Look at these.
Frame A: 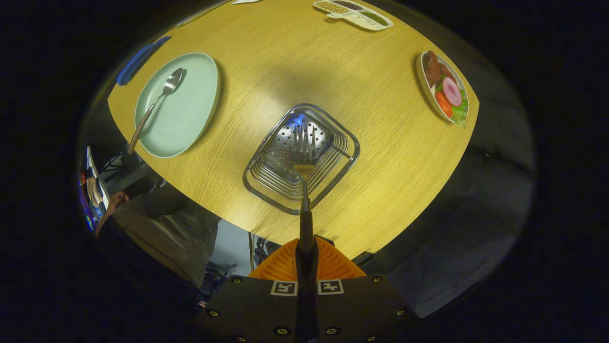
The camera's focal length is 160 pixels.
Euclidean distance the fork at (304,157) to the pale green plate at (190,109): 0.208 metres
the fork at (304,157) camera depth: 0.224 metres
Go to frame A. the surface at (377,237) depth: 0.344 metres
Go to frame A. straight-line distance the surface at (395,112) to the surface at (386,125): 0.034 metres
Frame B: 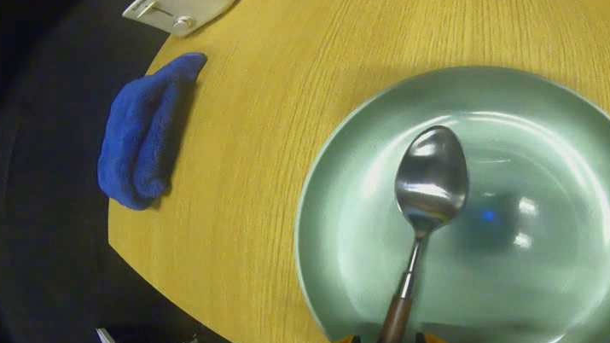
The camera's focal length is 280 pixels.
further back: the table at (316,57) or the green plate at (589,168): the table
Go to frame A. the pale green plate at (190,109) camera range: 0.169 metres
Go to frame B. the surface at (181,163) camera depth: 0.287 metres
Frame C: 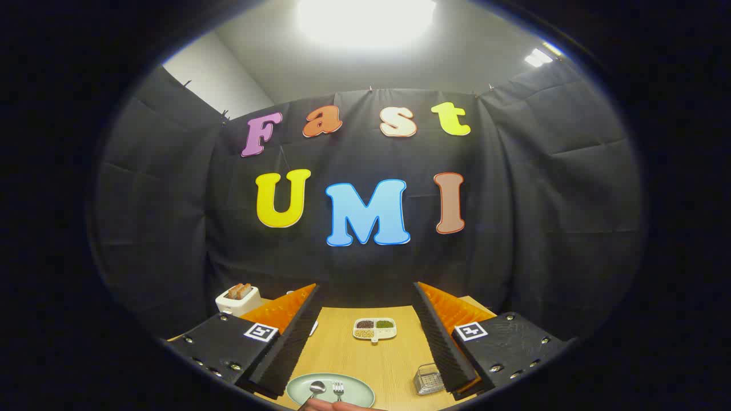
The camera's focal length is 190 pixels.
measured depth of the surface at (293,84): 1.473 metres
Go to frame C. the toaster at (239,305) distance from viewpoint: 0.432 metres
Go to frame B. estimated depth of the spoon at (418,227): 0.137 metres
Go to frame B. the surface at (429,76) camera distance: 0.133 metres
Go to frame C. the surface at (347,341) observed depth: 0.482 metres
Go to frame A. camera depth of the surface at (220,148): 0.213 metres
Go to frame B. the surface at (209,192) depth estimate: 0.253 metres
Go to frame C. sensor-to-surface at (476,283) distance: 0.721 metres
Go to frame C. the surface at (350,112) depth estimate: 0.819 metres
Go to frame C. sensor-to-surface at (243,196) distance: 0.824 metres
